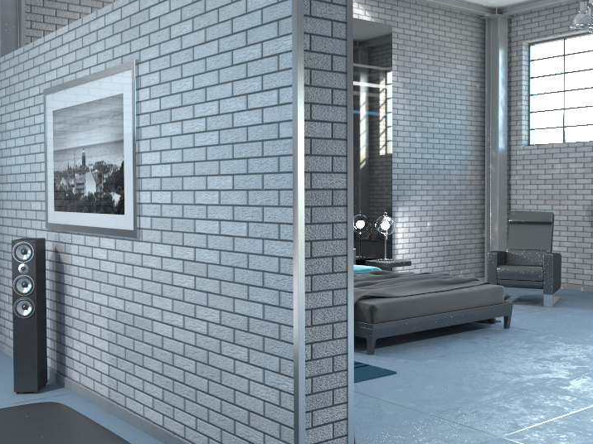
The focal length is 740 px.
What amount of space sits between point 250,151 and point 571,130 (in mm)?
8105

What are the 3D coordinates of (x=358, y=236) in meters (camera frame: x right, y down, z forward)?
(0.78, 0.18, 9.19)

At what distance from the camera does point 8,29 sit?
6427 mm

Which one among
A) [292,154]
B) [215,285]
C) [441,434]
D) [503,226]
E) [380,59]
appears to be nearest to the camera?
[292,154]

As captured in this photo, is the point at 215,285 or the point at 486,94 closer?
the point at 215,285

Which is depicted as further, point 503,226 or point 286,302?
point 503,226

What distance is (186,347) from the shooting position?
3.80 m

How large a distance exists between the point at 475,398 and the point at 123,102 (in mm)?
2925

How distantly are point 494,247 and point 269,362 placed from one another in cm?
819

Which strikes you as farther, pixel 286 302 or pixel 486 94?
pixel 486 94

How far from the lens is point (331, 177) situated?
3139 millimetres

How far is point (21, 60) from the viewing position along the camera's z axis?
5709 mm

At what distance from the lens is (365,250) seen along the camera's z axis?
30.4 feet

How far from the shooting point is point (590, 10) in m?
8.01

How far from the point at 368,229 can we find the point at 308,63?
6353 millimetres

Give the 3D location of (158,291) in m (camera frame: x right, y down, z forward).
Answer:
(-0.75, 0.38, 4.02)

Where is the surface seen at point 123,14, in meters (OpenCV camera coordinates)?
(-1.01, -1.21, 4.27)

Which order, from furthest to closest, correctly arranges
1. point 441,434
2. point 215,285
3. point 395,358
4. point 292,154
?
point 395,358 → point 441,434 → point 215,285 → point 292,154

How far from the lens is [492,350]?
6282mm

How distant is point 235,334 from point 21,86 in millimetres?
3358

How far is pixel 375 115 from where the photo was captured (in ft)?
30.5

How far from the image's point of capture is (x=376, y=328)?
6120mm

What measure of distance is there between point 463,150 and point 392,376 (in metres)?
5.88
